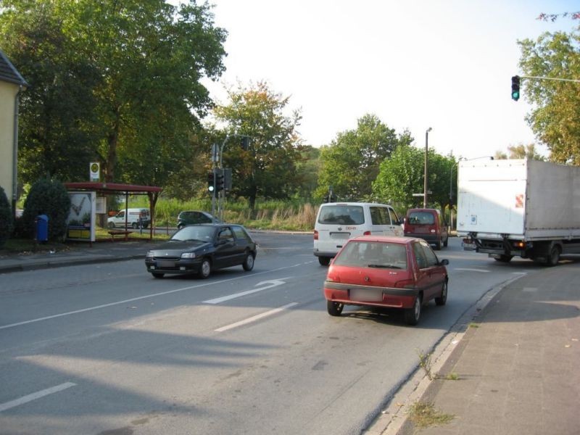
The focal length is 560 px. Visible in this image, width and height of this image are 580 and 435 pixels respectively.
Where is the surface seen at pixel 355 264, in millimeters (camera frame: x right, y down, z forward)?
(1077, 767, 9219)

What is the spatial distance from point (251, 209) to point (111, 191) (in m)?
31.0

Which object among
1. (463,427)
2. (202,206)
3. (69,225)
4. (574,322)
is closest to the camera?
(463,427)

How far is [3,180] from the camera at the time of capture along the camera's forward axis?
22312 millimetres

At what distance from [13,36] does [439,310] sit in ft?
73.8

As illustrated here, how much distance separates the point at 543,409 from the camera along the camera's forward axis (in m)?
4.84

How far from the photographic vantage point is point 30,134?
2505 centimetres

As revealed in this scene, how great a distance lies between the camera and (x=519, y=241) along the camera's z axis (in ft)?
61.9

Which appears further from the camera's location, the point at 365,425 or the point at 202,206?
the point at 202,206

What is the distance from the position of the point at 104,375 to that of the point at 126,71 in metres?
26.1

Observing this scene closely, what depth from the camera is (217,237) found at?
15414 mm

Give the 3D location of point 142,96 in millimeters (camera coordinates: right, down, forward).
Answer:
(-7784, -6407, 29641)

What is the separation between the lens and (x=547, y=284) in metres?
14.2

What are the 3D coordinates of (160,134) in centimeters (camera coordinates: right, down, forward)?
(-771, -495, 3347)

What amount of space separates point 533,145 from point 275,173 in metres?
40.8

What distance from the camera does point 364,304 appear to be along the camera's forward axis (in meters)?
8.98

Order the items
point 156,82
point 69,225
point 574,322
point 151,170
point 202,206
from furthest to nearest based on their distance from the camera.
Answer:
point 202,206 > point 151,170 > point 156,82 > point 69,225 > point 574,322

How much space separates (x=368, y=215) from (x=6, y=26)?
19056 mm

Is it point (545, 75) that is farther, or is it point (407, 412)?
point (545, 75)

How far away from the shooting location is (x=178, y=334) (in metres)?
7.99

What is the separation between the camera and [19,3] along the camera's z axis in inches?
1105

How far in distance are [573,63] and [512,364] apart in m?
31.8

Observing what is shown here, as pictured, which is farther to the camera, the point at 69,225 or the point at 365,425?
the point at 69,225
